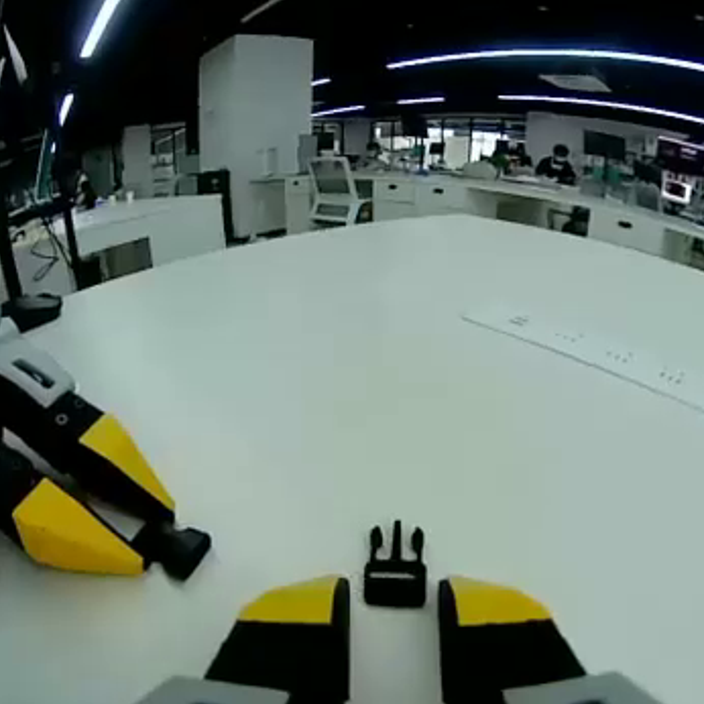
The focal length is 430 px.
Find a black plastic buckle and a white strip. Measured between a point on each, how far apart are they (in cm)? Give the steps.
Black plastic buckle: at (391, 580), depth ≈ 12.4 cm
White strip: at (532, 98), depth ≈ 412.2 cm
Difference across the image ≈ 406.9 cm
Depth difference = 412.2 − 12.4 = 399.8 cm
Straight-line distance = √(difference across the image² + depth difference²) = √(406.9² + 399.8²) = 570.4 cm
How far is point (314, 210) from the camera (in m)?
3.17
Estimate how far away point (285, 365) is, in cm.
25.9
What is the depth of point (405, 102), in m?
4.55
